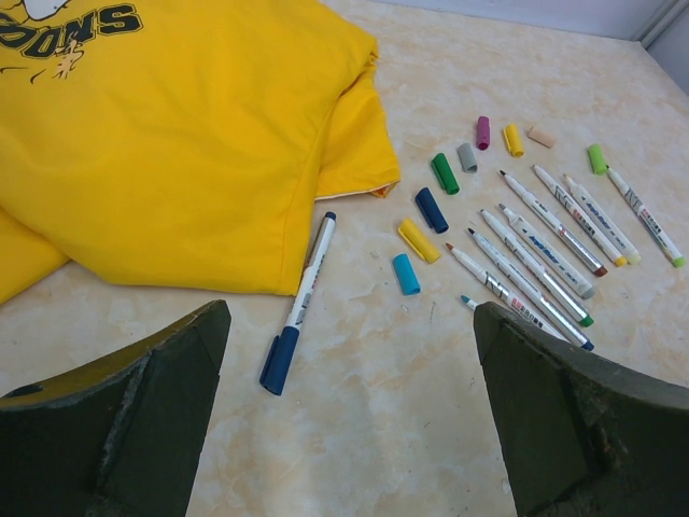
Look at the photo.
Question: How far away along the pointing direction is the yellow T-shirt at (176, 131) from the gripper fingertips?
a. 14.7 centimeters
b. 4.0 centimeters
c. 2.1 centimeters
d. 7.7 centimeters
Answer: a.

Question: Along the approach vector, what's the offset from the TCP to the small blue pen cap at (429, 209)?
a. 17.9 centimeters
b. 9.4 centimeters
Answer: a.

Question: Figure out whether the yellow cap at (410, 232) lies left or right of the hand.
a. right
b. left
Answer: a.

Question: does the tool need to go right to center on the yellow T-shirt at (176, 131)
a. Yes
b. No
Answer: b.

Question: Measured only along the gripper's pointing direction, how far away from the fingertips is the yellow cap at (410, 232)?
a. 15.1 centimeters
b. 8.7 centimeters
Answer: a.

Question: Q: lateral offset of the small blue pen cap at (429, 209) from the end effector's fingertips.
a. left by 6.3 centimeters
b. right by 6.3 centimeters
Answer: b.

